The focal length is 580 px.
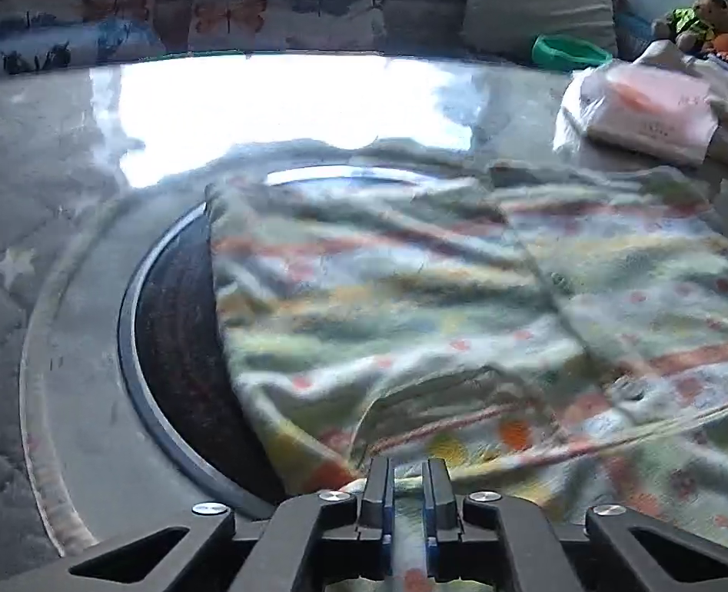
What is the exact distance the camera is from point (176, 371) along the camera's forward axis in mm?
219

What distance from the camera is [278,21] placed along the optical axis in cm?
159.0

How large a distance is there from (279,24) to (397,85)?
1315mm

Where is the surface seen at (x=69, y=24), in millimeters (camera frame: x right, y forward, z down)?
(-851, 1348, -783)

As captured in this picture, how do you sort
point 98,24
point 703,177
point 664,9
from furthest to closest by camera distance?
point 664,9 → point 98,24 → point 703,177

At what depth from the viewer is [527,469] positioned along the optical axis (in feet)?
0.58

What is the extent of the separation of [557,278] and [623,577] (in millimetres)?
232

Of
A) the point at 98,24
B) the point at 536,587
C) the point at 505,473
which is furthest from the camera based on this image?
the point at 98,24

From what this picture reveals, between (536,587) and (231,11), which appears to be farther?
(231,11)

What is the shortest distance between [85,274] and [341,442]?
0.15m

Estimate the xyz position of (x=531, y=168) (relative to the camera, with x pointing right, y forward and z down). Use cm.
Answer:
(11.4, 37.7, -8.9)

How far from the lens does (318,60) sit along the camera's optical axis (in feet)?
1.68

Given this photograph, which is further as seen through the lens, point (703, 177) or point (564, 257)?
point (703, 177)

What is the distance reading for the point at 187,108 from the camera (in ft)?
1.32

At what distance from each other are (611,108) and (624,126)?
20 millimetres

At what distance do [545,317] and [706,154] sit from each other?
0.38 meters

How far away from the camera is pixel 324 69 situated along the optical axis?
49.4 centimetres

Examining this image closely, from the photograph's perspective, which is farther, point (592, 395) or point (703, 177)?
point (703, 177)

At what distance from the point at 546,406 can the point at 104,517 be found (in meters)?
0.17

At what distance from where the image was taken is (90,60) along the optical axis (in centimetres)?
132.8

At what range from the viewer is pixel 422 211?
323 mm

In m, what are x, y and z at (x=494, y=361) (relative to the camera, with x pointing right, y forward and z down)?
(0.054, 0.232, 0.027)

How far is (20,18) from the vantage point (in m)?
1.30
